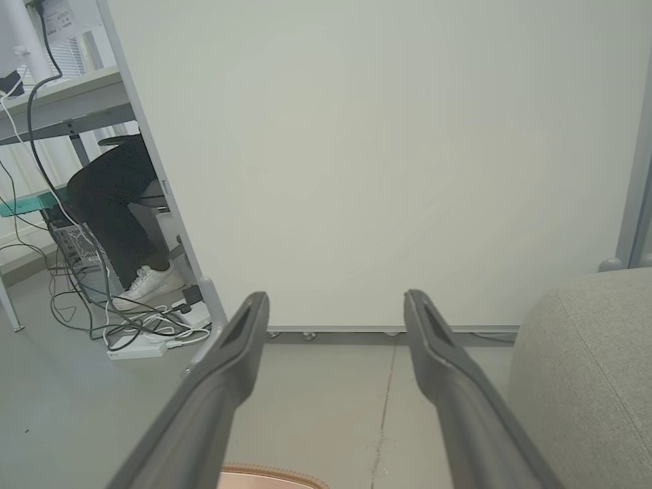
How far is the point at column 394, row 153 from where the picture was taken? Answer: 0.680 meters.
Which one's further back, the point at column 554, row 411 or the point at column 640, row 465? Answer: The point at column 554, row 411.
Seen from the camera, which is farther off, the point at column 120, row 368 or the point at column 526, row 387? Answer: The point at column 120, row 368.
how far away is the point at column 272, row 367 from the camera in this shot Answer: 0.886 meters.
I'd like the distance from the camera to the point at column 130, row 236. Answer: 1.393 meters.
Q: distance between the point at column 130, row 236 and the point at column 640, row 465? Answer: 1.581 meters.
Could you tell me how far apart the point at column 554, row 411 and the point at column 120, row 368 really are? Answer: 1.127 meters.
